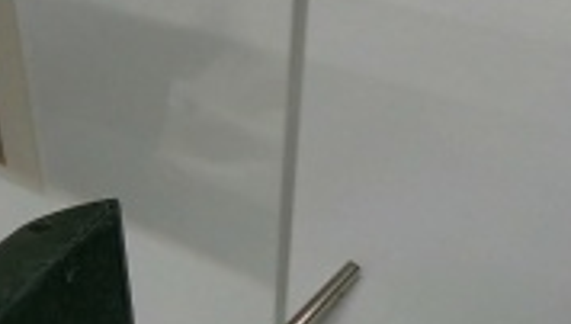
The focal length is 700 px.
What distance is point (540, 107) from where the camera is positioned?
0.950ft

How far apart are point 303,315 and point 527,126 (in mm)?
131

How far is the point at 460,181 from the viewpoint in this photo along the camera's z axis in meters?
0.259

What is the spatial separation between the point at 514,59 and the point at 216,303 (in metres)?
0.190

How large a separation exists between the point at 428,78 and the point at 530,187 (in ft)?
0.267

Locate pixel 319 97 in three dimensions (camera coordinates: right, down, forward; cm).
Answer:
(1.6, -2.8, 30.7)

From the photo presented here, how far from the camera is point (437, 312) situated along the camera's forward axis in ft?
0.699

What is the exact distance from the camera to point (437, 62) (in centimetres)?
32.2

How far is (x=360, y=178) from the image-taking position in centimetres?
26.4

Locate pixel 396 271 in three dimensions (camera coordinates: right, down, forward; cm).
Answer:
(3.7, 3.6, 22.8)

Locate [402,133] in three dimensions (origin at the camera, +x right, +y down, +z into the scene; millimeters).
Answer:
(49, -12, 284)

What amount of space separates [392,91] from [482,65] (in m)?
0.047

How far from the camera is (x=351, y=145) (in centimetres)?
27.9

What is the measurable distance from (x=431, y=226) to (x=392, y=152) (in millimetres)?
43

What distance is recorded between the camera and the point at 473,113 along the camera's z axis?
0.289 m

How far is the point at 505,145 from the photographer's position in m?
0.272

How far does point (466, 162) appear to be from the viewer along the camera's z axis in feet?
0.876
